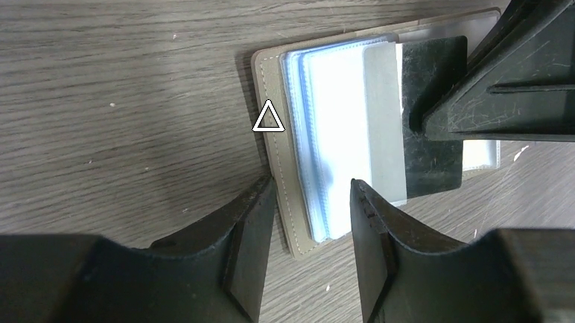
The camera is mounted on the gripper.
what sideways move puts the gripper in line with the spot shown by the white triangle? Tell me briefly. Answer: My estimate is 0.018 m left.
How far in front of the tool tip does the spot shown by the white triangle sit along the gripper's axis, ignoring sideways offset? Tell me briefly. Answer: 0.018 m.
